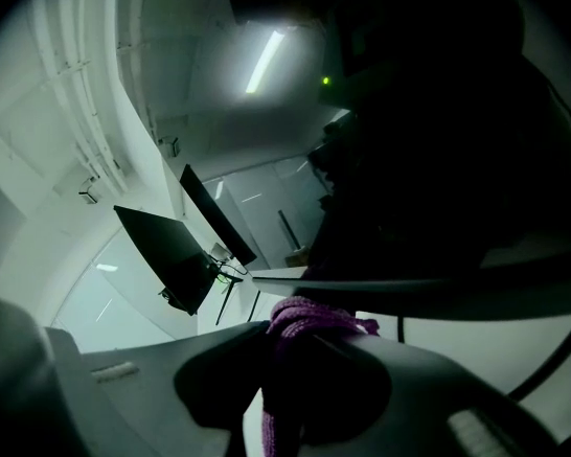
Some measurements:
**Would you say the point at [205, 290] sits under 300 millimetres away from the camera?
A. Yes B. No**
B

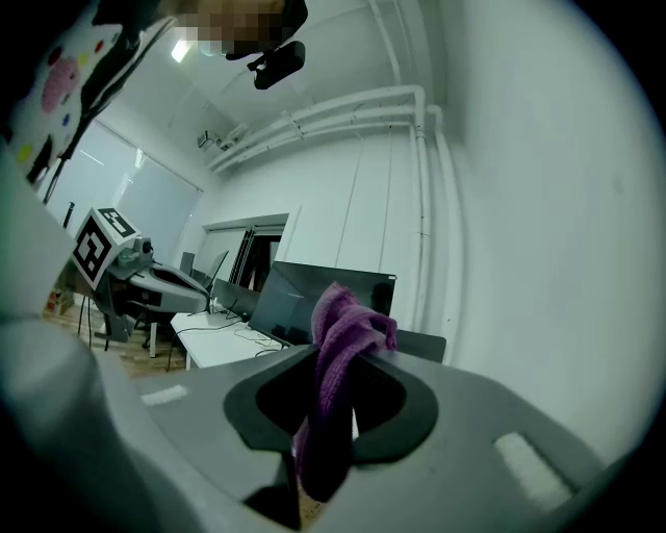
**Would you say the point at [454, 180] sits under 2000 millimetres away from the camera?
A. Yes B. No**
A

